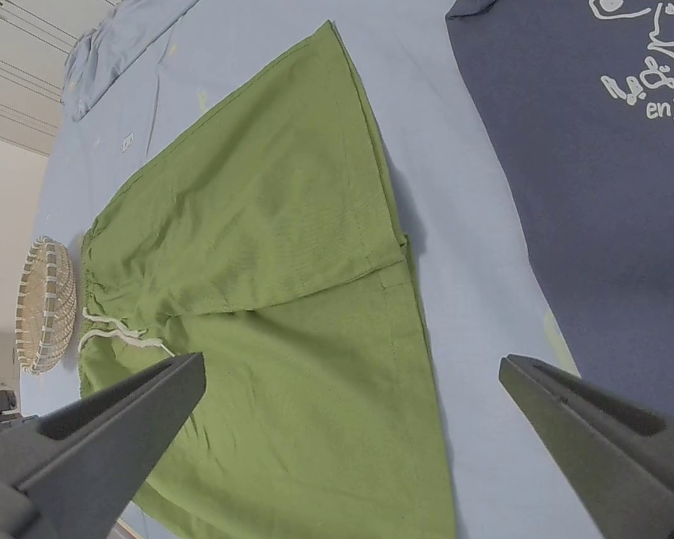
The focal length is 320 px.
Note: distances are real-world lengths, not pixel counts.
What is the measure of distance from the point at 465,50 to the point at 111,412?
26.9cm

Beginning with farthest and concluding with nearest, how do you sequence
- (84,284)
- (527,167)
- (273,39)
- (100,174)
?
1. (100,174)
2. (84,284)
3. (273,39)
4. (527,167)

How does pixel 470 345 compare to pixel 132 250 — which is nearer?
pixel 470 345

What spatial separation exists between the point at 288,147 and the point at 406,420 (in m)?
0.218

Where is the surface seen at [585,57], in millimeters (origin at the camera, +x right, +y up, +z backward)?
(163, 129, -146)

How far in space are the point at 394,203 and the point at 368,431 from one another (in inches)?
5.69

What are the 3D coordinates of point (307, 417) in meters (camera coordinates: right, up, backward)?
(-0.021, -0.106, -0.226)

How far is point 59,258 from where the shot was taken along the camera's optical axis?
471 millimetres

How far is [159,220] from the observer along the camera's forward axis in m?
0.330

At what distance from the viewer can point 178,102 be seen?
1.312 feet

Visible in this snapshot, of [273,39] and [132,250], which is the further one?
[132,250]

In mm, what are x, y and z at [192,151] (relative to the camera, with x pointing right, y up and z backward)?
(-158, 123, -318)

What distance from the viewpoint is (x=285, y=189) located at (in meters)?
0.233

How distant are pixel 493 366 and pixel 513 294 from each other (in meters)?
0.042

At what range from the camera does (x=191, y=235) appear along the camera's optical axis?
1.037 feet

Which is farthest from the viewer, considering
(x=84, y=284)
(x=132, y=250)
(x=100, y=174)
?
(x=100, y=174)

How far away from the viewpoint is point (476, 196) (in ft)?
0.601

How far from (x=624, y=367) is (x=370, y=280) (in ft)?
0.497

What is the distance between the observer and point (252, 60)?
0.319 m

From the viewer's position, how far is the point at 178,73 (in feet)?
1.381

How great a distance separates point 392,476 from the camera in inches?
7.48

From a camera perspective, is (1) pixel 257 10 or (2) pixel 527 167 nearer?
(2) pixel 527 167

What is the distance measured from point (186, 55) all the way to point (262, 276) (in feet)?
1.423
